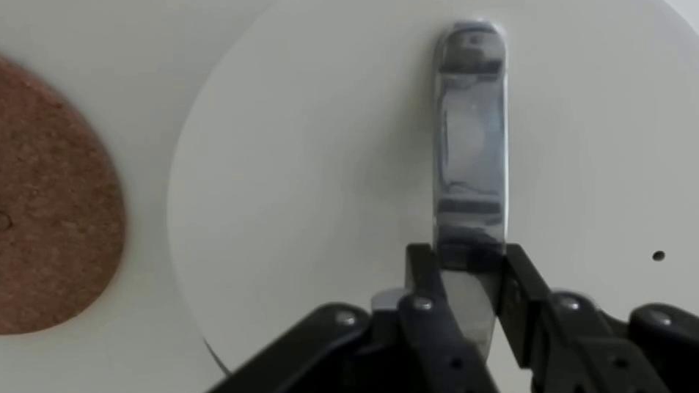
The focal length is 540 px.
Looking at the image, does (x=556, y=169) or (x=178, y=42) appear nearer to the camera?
(x=556, y=169)

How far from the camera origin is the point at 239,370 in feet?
0.334

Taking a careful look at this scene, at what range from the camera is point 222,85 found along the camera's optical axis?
17.6 cm

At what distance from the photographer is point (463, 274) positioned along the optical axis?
0.162 metres

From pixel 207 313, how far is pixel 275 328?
2.7cm

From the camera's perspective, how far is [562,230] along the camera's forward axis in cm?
19.0

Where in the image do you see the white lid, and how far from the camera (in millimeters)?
[302,177], 187 millimeters

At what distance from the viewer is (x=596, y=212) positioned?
0.613 feet

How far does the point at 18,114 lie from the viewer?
30.1cm

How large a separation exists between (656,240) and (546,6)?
0.093m

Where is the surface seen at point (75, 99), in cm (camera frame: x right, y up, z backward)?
(-15.1, 5.3, -30.4)

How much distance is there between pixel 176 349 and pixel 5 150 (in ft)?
0.525

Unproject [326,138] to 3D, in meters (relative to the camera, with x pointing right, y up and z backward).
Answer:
(-0.008, 0.019, -0.182)

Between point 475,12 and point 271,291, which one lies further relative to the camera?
point 271,291

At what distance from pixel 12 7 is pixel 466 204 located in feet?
0.867

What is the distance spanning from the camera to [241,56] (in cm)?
17.3

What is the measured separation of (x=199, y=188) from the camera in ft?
0.622

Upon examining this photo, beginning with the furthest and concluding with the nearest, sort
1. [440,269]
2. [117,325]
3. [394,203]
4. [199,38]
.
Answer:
[117,325] > [199,38] > [394,203] > [440,269]
